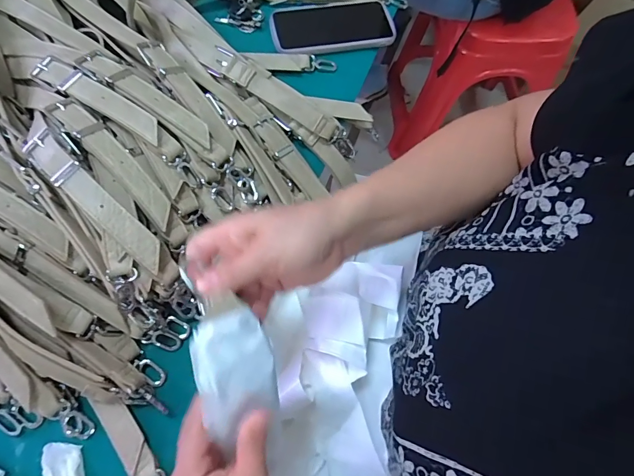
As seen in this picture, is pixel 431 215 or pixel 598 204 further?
pixel 431 215

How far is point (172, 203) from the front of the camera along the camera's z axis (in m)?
0.355

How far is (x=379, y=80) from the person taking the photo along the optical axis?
1.245m

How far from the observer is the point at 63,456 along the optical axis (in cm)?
33.1

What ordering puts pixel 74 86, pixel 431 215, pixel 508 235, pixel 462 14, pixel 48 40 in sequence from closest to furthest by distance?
pixel 508 235
pixel 431 215
pixel 74 86
pixel 48 40
pixel 462 14

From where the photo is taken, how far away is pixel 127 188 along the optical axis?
13.17 inches

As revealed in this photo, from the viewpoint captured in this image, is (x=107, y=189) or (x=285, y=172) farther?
(x=285, y=172)

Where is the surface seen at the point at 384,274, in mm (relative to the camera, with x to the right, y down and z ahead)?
(72, 39, 417)

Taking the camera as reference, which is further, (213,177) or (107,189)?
(213,177)

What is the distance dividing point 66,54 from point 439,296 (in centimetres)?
44.3

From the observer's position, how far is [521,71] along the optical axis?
3.287 ft

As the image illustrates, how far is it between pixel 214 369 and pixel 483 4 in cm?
96.0

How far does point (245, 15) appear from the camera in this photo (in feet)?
1.748

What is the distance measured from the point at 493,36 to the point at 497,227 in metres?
0.885

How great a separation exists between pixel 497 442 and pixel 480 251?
0.109 metres

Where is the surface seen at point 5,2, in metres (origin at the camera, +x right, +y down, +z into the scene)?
(-0.378, -0.285, 0.432)

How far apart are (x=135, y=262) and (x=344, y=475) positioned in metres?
0.327

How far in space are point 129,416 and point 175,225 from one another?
0.594 feet

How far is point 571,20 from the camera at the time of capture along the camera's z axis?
1030 mm

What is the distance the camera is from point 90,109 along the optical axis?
14.00 inches

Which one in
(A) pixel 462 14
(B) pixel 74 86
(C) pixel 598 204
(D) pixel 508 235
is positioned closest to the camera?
(C) pixel 598 204

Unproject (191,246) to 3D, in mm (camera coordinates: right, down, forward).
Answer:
(-93, 6, 274)

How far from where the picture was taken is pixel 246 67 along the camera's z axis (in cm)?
43.5
